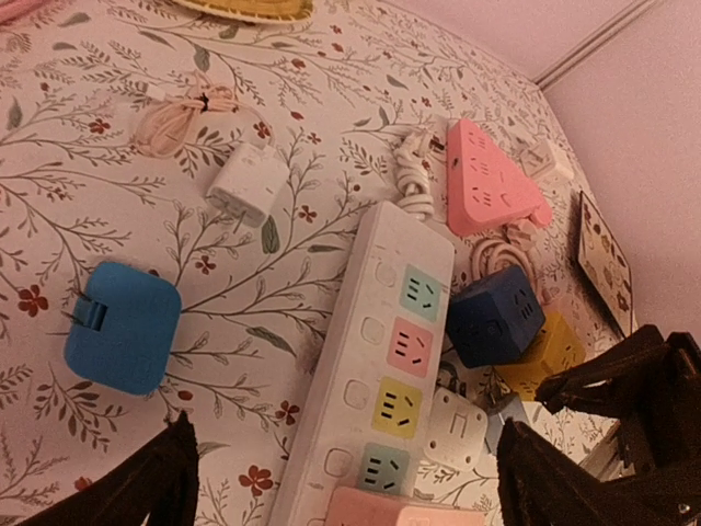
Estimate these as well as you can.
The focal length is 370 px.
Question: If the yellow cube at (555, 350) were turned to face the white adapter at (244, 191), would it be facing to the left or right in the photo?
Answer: left

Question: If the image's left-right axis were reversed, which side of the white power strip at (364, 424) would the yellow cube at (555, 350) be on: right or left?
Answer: left

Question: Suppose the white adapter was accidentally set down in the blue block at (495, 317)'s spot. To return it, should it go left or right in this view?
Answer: left

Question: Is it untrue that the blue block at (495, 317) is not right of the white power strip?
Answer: yes

